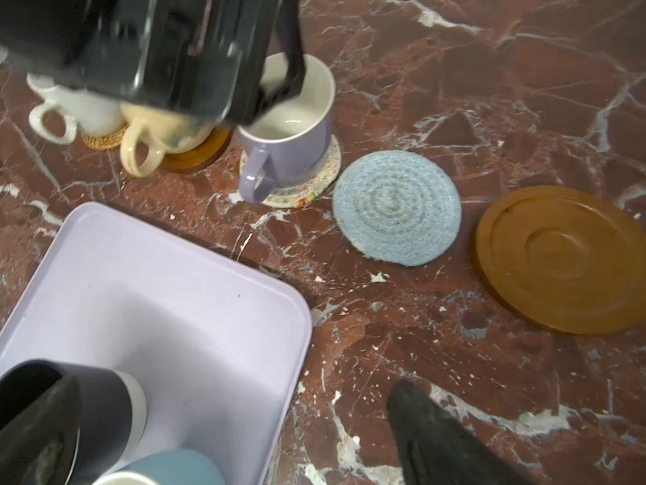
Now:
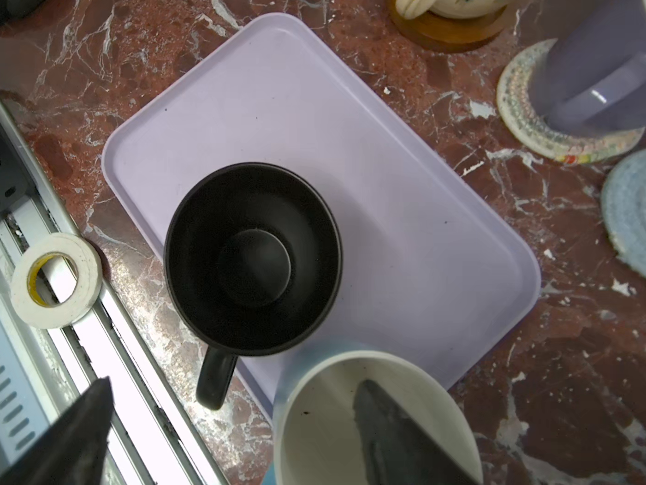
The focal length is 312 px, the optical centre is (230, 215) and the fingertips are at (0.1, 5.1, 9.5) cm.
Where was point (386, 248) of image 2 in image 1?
[204, 339]
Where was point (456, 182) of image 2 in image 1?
[231, 264]
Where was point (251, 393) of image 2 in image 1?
out of view
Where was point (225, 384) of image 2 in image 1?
out of view
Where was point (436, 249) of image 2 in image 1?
[239, 322]
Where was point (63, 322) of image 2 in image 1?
out of view
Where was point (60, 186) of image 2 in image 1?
out of view
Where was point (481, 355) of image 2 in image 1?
[289, 396]
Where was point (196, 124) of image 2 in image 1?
[49, 314]
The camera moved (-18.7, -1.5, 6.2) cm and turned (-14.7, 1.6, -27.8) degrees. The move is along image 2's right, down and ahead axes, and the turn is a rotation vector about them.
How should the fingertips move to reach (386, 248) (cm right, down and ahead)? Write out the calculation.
In image 1: (204, 339)
Lens distortion: small
Without the rotation = (204, 339) rotated by (14.7, -1.6, 27.8) degrees = (164, 230)
Shift in x = 164 - 386 = -222 px
Pixels from centre = 164 - 230 = -66 px
Depth = (focal length * move right - pixels from centre * move ahead) / shift = (312 * (-18.7) - (-66) * 6.2) / (-222) = (-5834.4 - (-409.2)) / (-222) = -5425.2 / (-222) = 24.4 cm
Right of the camera ~ 12.3 cm
Down from the camera ~ 2.4 cm
Offset = (right, down, depth) - fingertips = (12.3, 2.4, 24.4) - (0.1, 5.1, 9.5) = (12.2, -2.7, 14.9) cm
Is that point where the fingertips would close? no
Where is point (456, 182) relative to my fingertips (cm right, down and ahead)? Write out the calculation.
In image 1: (231, 264)
Lens distortion: small
Without the rotation = (231, 264) rotated by (14.7, -1.6, 27.8) degrees = (219, 179)
Shift in x = 219 - 456 = -237 px
Pixels from centre = 219 - 230 = -11 px
Depth = (focal length * move right - pixels from centre * move ahead) / shift = (312 * (-18.7) - (-11) * 6.2) / (-237) = (-5834.4 - (-68.2)) / (-237) = -5766.2 / (-237) = 24.3 cm
Right of the camera ~ 17.7 cm
Down from the camera ~ -2.4 cm
Offset = (right, down, depth) - fingertips = (17.7, -2.4, 24.3) - (0.1, 5.1, 9.5) = (17.6, -7.5, 14.8) cm
Is that point where the fingertips would close? no
